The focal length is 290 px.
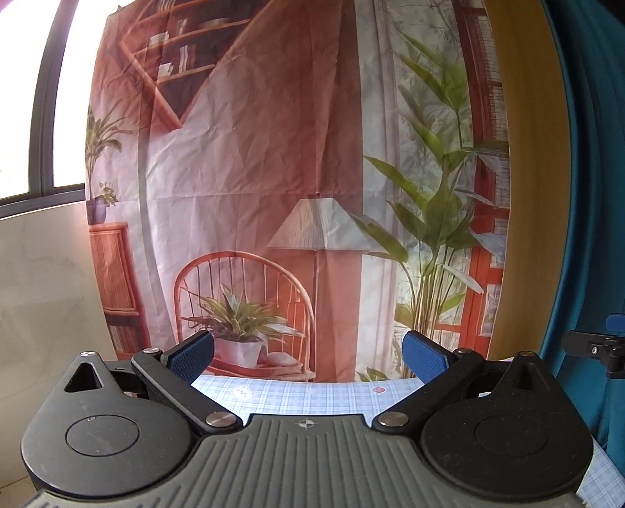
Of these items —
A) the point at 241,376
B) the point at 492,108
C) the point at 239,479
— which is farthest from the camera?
the point at 241,376

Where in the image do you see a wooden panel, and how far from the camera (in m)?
[527, 176], 0.516 m

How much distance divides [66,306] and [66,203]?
365 millimetres

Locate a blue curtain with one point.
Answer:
(594, 195)

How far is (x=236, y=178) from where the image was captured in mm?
649

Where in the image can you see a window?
(35, 98)

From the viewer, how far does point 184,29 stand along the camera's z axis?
0.57 meters

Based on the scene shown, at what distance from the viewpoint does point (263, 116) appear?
0.61 metres

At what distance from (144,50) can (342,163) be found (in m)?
0.70

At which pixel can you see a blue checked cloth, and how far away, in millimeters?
(297, 399), 603 millimeters

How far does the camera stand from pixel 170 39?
583 millimetres

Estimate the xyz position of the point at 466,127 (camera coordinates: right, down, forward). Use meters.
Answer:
(0.358, -0.308, 0.550)

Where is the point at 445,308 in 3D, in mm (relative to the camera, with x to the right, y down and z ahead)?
(325, 107, 647)

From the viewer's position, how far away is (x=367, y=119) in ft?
1.91

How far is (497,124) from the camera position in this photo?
0.53 metres

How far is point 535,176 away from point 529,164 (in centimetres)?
3.1

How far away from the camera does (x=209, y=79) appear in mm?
603

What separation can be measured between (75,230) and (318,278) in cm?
84.7

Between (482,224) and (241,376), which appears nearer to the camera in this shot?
(482,224)

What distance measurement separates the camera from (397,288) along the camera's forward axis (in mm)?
655

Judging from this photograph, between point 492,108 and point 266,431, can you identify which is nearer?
point 266,431
